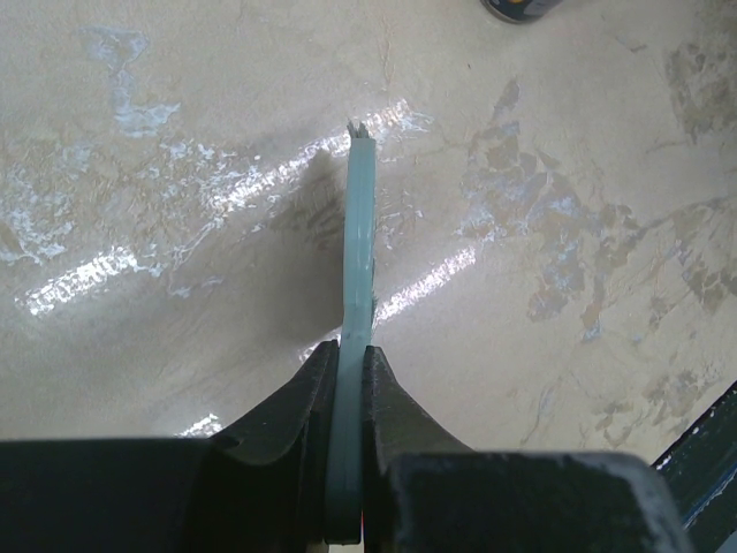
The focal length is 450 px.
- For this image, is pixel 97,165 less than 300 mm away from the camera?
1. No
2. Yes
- 2
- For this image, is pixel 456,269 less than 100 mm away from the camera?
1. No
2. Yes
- 1
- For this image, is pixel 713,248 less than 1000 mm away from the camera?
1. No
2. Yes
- 2
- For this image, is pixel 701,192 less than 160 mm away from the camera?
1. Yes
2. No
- 2
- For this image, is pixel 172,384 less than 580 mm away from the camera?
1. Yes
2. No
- 1
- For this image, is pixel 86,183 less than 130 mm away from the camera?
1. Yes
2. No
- 2
